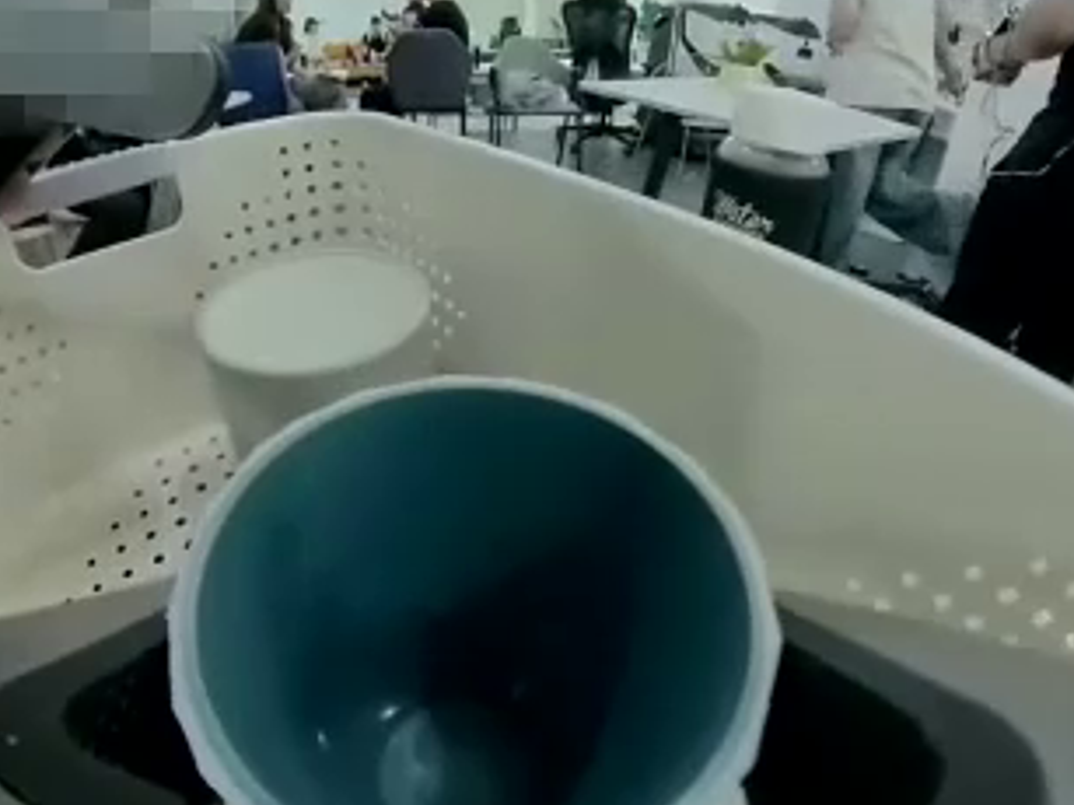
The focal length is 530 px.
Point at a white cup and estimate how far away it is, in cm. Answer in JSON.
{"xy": [295, 337], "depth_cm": 16.0}
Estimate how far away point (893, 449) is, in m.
0.097
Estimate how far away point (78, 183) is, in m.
0.173
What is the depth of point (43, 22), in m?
0.070
